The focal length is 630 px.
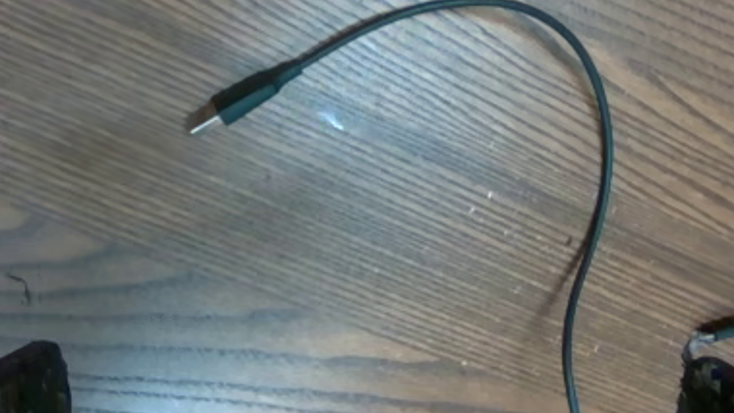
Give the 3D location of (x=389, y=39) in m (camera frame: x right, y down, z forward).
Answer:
(0.010, -0.071, 0.263)

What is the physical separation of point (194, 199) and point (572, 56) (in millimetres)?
179

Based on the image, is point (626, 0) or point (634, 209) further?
point (634, 209)

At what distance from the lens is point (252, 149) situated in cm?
26.1

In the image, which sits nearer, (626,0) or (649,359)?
(626,0)

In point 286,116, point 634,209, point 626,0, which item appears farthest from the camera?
point 634,209

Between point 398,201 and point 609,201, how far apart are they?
104 millimetres

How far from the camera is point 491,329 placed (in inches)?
11.74

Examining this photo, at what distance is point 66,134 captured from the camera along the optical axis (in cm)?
24.5

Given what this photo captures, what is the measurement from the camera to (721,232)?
1.032 ft

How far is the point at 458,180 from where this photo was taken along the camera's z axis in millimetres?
281

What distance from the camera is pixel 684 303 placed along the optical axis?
31.8 cm

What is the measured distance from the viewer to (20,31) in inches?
9.26

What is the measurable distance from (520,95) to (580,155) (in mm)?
42

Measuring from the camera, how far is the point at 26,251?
0.251m

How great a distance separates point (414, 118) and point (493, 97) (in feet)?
0.124

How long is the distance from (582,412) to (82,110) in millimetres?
269

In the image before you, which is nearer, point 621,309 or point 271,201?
point 271,201

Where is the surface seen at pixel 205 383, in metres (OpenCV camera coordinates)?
(-0.069, 0.075, 0.275)

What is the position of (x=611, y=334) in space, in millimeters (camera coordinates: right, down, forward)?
(121, 63, 312)

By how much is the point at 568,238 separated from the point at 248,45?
0.562ft

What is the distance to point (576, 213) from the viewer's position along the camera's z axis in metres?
0.296

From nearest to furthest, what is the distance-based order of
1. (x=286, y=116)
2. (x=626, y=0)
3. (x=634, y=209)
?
1. (x=286, y=116)
2. (x=626, y=0)
3. (x=634, y=209)
